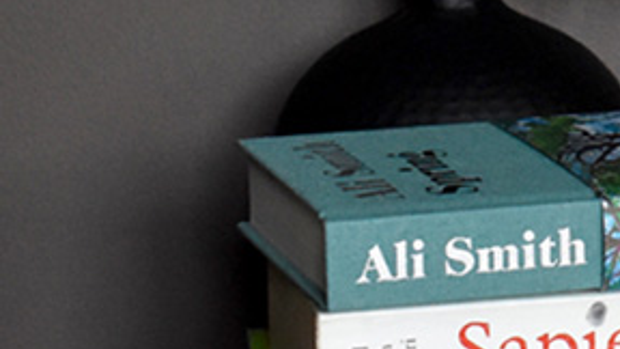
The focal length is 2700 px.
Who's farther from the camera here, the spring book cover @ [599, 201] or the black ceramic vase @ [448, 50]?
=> black ceramic vase
